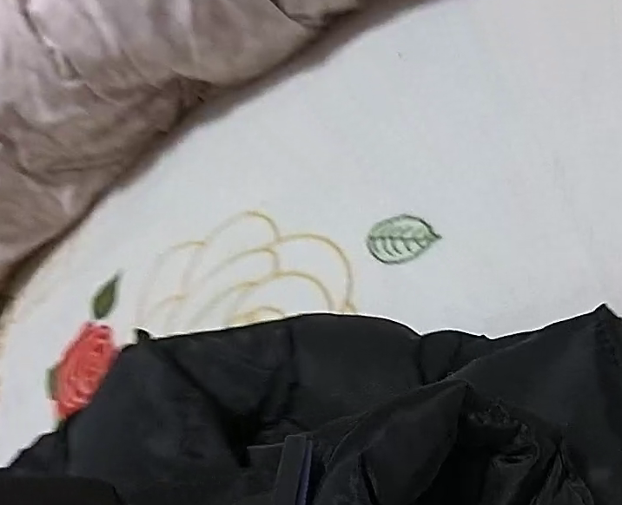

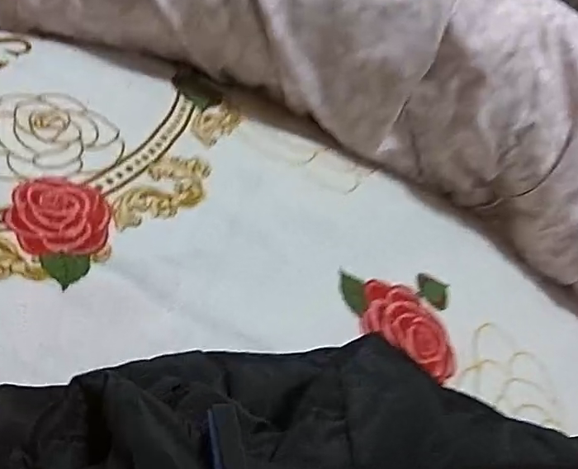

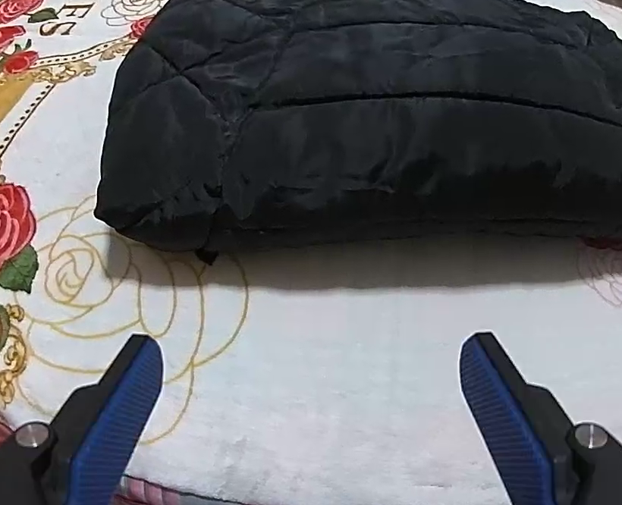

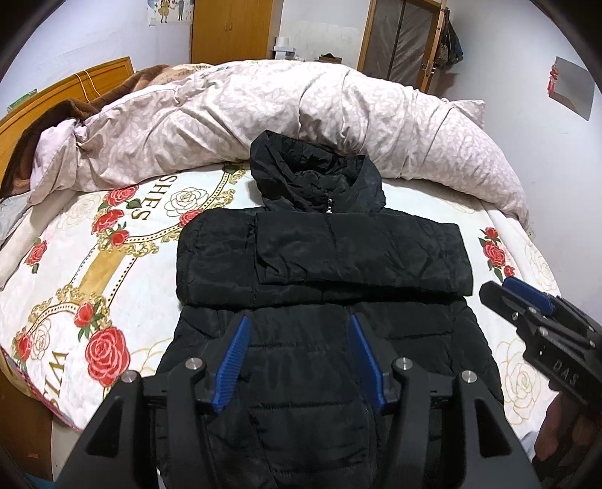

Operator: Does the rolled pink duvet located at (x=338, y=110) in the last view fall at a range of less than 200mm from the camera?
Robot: no
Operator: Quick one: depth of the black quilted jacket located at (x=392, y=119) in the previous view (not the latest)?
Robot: 267mm
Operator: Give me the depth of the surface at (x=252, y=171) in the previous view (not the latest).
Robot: 268mm
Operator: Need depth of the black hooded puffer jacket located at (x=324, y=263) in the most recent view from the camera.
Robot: 302mm
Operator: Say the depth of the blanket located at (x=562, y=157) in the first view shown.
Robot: 232mm
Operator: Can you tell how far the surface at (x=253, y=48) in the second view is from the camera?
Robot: 403mm
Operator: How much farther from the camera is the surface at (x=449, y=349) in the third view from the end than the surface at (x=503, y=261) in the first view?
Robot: 137mm
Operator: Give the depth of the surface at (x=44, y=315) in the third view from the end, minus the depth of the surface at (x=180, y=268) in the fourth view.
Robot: -80mm
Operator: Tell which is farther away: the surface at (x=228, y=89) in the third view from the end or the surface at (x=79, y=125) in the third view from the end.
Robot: the surface at (x=228, y=89) in the third view from the end
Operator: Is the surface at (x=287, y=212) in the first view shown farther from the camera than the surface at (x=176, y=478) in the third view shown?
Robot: yes
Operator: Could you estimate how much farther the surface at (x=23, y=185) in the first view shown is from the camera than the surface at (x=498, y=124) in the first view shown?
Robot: 202mm
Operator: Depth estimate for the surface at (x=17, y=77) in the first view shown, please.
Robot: 406mm
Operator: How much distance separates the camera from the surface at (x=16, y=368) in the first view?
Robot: 455mm
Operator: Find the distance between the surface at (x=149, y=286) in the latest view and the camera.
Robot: 324mm
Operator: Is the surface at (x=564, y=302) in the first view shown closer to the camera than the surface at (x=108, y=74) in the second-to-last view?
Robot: yes
